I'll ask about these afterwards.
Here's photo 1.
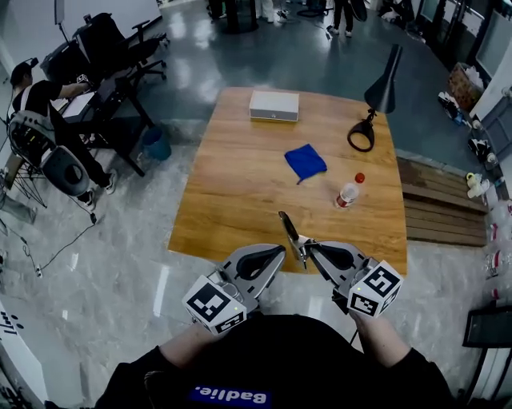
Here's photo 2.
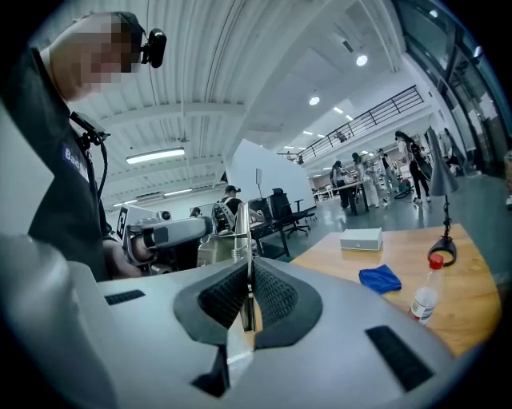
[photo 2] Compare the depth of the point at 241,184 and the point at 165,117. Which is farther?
point at 241,184

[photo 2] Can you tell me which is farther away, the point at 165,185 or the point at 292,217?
point at 165,185

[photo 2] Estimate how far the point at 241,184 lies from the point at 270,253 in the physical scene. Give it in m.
2.00

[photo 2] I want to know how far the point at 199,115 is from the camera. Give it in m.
1.53

